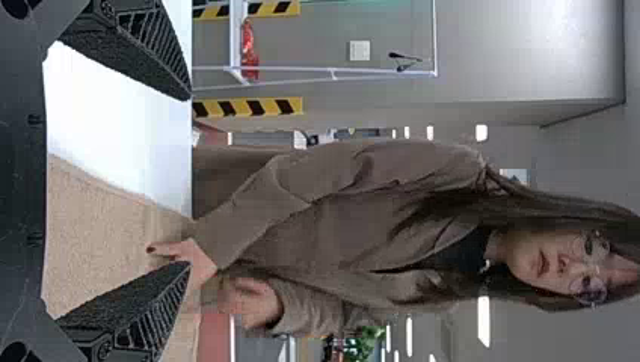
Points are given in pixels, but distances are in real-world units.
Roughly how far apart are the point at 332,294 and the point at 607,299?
48.4 cm

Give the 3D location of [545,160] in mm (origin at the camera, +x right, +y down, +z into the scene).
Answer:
(1840, -155, 2645)

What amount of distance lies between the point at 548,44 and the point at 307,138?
7.108 m

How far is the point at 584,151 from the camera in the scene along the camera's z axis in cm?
220.0

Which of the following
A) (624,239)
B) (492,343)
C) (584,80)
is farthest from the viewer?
(492,343)

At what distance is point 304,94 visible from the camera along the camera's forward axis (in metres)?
2.044

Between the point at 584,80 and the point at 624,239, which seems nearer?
the point at 624,239

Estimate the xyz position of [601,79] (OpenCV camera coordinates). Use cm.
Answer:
(163.0, -58.3, 187.6)

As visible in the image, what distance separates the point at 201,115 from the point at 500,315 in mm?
3522

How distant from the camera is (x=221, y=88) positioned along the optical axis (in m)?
2.058

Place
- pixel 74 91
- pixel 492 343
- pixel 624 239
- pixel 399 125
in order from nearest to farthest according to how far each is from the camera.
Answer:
pixel 74 91, pixel 624 239, pixel 399 125, pixel 492 343

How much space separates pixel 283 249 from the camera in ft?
1.989

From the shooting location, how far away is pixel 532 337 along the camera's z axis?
9.297ft

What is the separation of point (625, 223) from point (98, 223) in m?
0.774

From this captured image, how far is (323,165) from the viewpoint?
1.757 feet

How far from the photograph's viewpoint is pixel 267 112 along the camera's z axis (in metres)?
2.113

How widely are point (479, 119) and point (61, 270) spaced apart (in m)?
2.624

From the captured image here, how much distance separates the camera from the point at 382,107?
6.685 feet

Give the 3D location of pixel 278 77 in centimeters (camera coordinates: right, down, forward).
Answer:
(-25.9, -63.4, 203.0)

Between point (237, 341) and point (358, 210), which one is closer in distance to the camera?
point (358, 210)

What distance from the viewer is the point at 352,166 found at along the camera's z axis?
0.537 metres

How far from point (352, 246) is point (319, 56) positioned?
67.16 inches

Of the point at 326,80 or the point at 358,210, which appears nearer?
the point at 358,210
